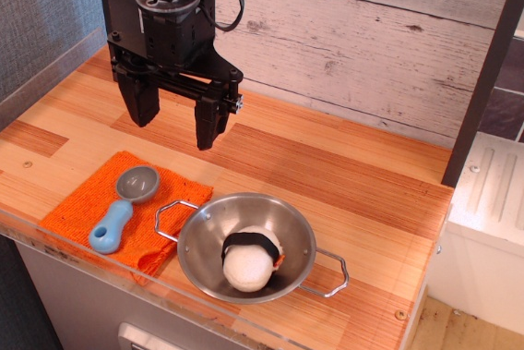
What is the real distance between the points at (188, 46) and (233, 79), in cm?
3.7
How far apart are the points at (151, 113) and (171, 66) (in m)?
0.073
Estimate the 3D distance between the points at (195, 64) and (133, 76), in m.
0.050
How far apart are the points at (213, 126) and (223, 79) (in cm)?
3.6
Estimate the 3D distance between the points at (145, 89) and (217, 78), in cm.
7.5
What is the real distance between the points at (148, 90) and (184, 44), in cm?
7.1
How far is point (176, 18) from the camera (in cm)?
33.7
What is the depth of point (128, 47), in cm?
37.9
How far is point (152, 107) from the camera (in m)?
0.429
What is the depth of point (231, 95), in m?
0.369
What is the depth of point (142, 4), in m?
0.331
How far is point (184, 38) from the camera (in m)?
0.352
